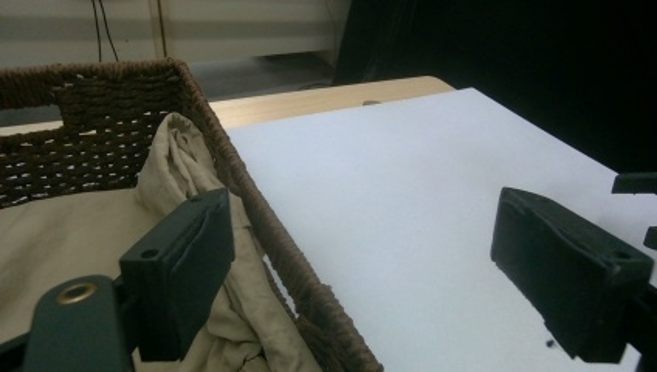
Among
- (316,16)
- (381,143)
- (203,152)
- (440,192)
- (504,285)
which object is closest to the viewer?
(203,152)

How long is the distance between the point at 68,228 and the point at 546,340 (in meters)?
0.40

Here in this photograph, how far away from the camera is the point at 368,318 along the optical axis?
10.67 inches

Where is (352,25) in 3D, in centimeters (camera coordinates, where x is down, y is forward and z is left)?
(-74.4, 155.1, -10.9)

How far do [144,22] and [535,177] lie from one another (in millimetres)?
1377

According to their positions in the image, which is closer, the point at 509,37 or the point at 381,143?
the point at 381,143

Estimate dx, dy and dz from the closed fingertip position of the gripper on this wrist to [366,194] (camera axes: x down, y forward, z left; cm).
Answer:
(0.2, 27.0, -3.3)

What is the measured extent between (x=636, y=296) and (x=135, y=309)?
0.300ft

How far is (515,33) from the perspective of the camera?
45.31 inches

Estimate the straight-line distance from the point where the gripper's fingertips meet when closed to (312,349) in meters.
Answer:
0.10

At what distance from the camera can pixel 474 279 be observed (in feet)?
1.05

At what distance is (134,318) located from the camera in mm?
62

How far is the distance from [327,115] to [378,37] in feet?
4.05

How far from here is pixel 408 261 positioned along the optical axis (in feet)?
1.06

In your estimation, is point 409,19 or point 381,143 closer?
point 381,143

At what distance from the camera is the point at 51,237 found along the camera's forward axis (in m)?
0.25

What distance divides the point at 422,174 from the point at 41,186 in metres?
0.39

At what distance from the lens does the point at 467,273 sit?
32.5 cm

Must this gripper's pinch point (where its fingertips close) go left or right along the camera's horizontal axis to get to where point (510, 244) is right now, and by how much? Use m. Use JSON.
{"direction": "right", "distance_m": 0.038}

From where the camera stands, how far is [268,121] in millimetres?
457

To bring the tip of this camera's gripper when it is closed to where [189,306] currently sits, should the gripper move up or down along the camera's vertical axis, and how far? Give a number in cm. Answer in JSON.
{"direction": "down", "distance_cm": 1.8}

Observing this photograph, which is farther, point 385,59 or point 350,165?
point 385,59

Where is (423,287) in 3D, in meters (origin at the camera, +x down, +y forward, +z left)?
(0.092, 0.304, -0.086)

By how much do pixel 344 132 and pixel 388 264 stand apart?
21.9 cm

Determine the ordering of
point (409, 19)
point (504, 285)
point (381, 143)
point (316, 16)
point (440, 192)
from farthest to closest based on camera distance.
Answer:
point (316, 16), point (409, 19), point (381, 143), point (440, 192), point (504, 285)

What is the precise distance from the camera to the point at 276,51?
168.5cm

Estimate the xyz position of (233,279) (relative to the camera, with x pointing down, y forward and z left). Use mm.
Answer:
(58, 207, 59)
